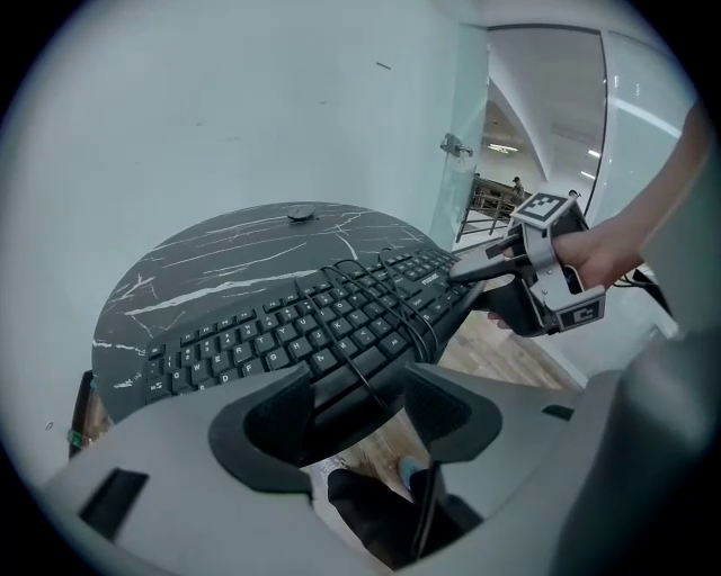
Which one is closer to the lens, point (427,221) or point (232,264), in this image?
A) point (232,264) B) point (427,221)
A) point (232,264)
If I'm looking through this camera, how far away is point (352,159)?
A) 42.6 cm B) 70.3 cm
B) 70.3 cm
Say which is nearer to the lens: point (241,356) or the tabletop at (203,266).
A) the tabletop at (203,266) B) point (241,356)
B) point (241,356)
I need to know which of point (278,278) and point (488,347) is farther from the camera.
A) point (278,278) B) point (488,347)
B) point (488,347)
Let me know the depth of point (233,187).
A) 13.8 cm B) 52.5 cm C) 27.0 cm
B) 52.5 cm
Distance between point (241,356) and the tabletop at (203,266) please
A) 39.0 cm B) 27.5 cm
B) 27.5 cm
